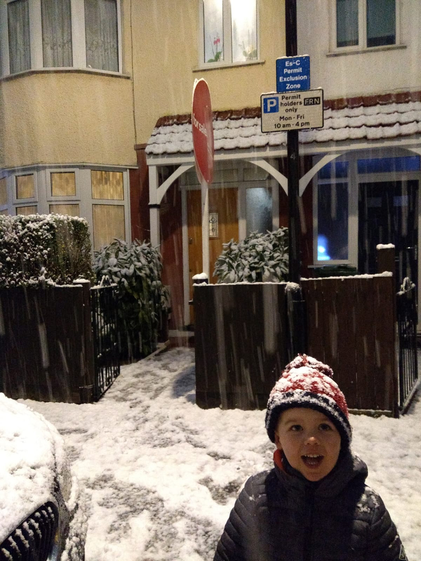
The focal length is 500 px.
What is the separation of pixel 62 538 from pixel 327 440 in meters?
1.22

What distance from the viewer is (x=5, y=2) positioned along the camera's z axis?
9.55 metres

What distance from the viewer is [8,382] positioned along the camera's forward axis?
235 inches

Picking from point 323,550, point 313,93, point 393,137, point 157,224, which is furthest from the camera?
point 157,224

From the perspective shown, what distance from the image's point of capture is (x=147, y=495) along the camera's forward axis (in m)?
3.71

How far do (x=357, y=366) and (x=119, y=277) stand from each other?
386 centimetres

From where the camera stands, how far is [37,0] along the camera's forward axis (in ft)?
30.1

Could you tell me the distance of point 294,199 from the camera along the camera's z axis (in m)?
5.22

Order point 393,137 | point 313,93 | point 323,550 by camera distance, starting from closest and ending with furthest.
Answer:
point 323,550 → point 313,93 → point 393,137

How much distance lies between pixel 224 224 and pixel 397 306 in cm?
497

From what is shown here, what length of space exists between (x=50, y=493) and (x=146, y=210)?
7.93 m

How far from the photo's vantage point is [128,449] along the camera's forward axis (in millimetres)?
4500

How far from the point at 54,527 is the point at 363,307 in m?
3.78

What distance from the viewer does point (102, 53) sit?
9.52 meters

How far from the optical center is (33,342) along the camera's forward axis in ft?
19.3

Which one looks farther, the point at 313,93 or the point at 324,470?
the point at 313,93

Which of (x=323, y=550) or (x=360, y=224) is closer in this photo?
(x=323, y=550)

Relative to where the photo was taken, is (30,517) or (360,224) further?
(360,224)

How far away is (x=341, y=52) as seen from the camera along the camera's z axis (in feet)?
28.5

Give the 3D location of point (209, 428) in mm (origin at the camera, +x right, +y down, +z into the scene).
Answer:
(-14, 1453, 4922)

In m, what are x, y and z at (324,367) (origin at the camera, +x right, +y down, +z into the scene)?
(0.45, 0.35, 1.99)

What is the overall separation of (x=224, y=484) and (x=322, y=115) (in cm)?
351

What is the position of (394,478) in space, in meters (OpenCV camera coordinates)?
(1.39, 1.50, 3.81)
